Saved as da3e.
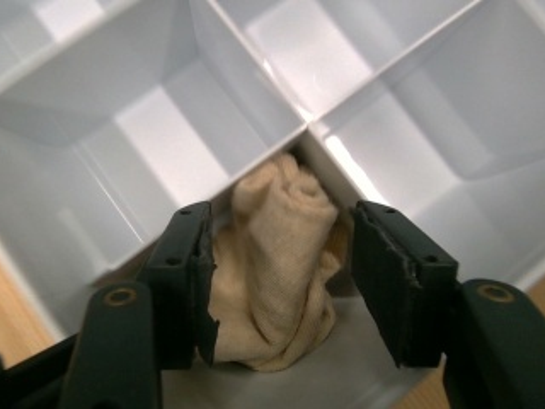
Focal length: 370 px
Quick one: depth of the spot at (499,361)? 2.0 in from the camera.
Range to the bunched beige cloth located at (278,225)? I'd say 4.3 in.
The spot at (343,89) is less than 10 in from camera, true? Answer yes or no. yes
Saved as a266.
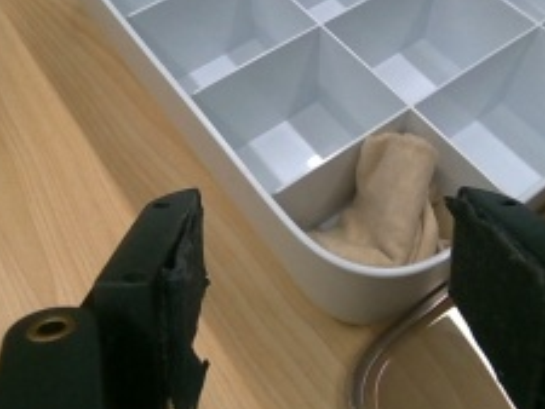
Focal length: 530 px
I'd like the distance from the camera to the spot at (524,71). Close to 10.1 in.
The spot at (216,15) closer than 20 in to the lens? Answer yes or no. yes
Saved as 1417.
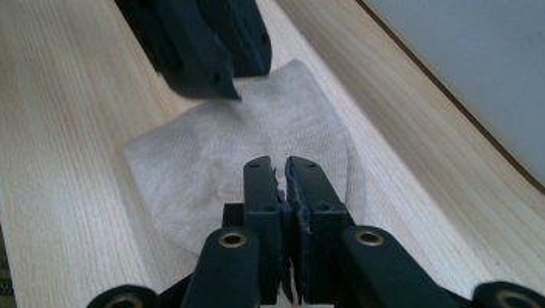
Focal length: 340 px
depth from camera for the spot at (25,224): 5.5 in or so.
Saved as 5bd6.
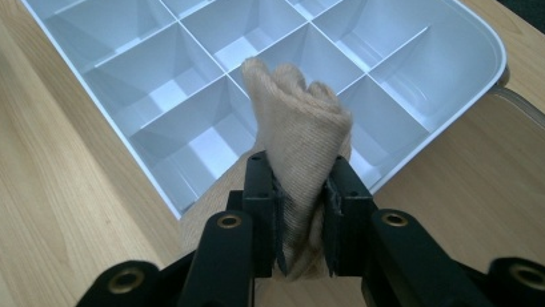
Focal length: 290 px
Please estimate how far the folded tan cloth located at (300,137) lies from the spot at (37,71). It comes to 11.9 in.
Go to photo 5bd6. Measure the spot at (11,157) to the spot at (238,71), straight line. About 8.0 in.
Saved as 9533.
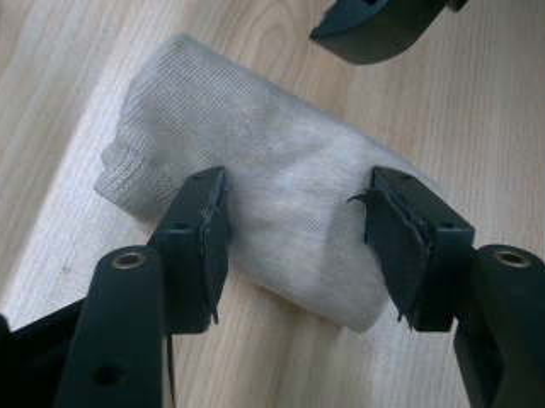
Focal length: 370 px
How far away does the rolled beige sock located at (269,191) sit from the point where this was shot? I'd say 4.0 in.
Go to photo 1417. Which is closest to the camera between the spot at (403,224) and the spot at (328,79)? It looks like the spot at (403,224) is nearer.
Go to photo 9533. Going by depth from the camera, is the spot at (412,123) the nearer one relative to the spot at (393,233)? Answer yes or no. no
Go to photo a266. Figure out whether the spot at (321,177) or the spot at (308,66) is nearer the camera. The spot at (321,177) is nearer the lens.
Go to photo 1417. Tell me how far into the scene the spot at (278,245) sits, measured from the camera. I'd estimate 2.5 in.
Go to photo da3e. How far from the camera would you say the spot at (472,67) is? Estimated at 5.8 in.
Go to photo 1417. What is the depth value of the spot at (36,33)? Its depth is about 7.4 in.
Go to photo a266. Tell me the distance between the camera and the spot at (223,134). Depth: 10.4 in.
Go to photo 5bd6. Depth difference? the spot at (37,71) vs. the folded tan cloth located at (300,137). by 7.3 in
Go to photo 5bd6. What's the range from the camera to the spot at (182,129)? Maybe 8.7 in.
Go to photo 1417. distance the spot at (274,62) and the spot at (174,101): It's about 2.3 in.
